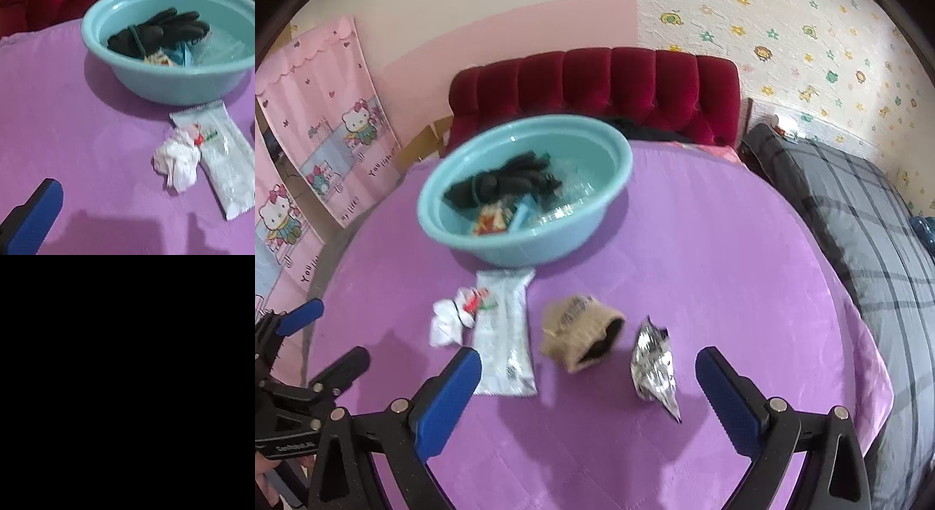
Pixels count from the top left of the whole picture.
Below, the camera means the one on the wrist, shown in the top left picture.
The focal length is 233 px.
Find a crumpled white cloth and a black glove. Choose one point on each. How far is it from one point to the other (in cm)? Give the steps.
Crumpled white cloth: at (176, 160), depth ~ 19.5 cm
Black glove: at (161, 34), depth ~ 27.3 cm
Gap across the image ~ 13.7 cm
Depth gap = 27.3 - 19.5 = 7.8 cm
Distance = sqrt(gap across the image**2 + depth gap**2) = sqrt(13.7**2 + 7.8**2) = 15.8 cm
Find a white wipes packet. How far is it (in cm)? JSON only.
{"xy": [227, 162], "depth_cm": 21.4}
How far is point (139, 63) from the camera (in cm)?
20.0
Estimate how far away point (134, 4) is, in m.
0.33
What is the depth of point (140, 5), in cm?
33.6
